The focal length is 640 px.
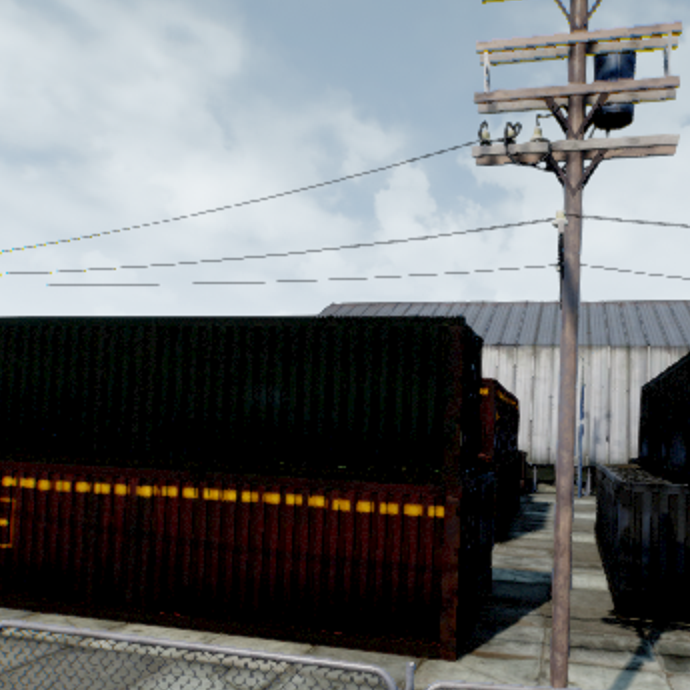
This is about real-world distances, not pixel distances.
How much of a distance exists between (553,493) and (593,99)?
43.5 meters

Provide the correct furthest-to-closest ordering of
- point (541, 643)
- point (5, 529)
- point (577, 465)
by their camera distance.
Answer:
point (577, 465) > point (5, 529) > point (541, 643)

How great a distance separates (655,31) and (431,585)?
8.76m

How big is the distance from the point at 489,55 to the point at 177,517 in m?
9.64

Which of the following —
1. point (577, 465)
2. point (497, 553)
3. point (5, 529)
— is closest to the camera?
point (5, 529)

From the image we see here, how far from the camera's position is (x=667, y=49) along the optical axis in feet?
24.9

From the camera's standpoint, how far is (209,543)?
40.4 feet

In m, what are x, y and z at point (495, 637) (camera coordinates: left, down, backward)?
(-2.96, 5.71, -11.70)

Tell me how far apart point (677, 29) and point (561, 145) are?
1.79 metres

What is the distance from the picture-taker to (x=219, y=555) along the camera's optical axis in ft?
40.0

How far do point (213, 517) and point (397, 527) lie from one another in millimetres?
3645

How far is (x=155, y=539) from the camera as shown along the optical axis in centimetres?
1272

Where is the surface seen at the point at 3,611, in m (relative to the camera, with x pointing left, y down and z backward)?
(6.79, 5.45, -13.40)

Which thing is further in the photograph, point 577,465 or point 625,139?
point 577,465

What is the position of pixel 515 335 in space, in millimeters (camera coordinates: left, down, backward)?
(-14587, -669, -52805)

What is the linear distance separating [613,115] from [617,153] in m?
0.56

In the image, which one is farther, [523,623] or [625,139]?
[523,623]

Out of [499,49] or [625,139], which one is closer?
[625,139]

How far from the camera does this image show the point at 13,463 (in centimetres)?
1405

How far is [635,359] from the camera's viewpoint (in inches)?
1847

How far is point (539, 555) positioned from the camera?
2029 cm

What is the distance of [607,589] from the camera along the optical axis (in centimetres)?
1564

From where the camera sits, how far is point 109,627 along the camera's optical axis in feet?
40.5
